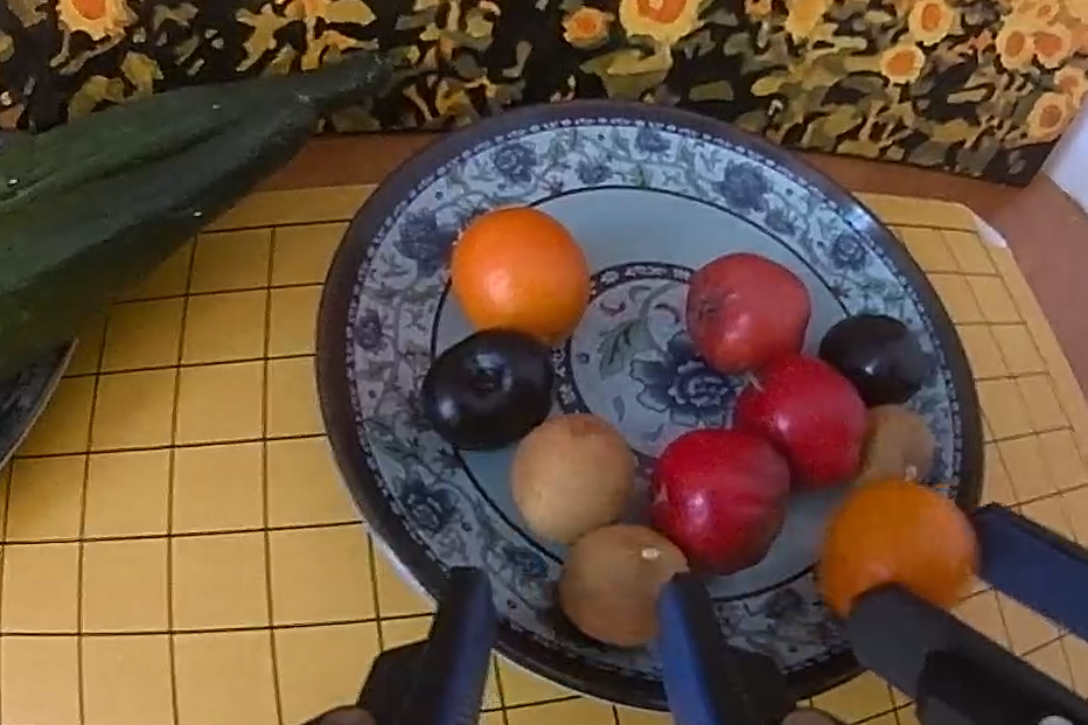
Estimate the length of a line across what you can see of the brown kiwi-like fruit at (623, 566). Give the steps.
Actual size ≈ 2.4 cm
Opposite edges: (589, 637), (644, 526)
Size in pixels = √((644 - 589)² + (637 - 526)²) = 124 px
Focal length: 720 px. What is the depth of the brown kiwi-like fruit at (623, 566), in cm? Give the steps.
Depth = focal length · actual size / size in pixels = 720 · 2.4 / 124 = 13.9 cm
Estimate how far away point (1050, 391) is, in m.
0.220
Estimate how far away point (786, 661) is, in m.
0.142
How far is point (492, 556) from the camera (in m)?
0.147
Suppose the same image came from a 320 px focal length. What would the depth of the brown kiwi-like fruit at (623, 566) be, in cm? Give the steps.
Depth = focal length · actual size / size in pixels = 320 · 2.4 / 124 = 6.2 cm
